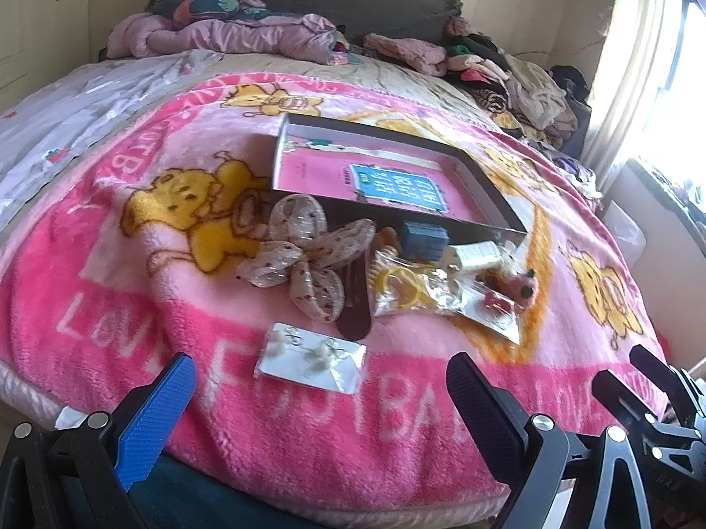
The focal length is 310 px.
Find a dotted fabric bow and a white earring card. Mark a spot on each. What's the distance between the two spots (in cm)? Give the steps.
Dotted fabric bow: pixel (305, 255), depth: about 24.7 cm
White earring card: pixel (312, 357), depth: about 20.4 cm
Difference across the image: about 7.2 cm
Depth difference = 24.7 - 20.4 = 4.3 cm
Distance = sqrt(difference across the image^2 + depth difference^2) = sqrt(7.2^2 + 4.3^2) = 8.4 cm
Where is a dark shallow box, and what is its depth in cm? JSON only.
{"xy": [483, 182], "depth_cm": 40.6}
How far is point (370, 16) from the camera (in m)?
1.450
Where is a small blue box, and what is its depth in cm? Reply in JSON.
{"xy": [425, 240], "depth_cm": 27.6}
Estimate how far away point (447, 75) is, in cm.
146.6
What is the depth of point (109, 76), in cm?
72.5
